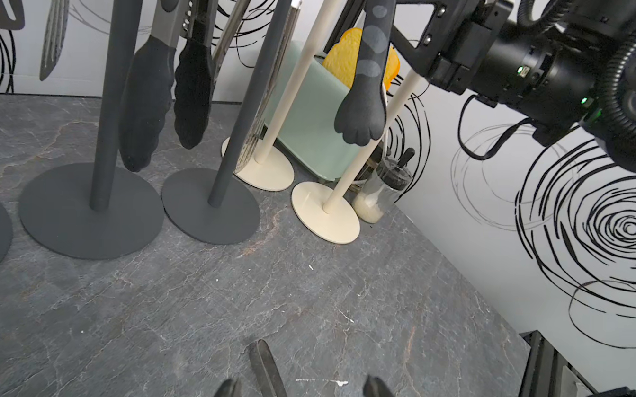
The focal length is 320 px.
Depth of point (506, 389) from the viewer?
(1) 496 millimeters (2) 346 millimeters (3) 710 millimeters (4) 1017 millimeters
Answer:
1
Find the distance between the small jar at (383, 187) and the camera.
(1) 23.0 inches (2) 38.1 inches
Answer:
1
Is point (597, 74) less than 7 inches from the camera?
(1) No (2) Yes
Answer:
1
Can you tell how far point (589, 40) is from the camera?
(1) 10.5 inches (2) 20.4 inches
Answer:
1
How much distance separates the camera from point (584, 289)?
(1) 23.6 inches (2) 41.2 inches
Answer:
1
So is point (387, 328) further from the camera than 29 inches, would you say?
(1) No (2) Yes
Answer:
1
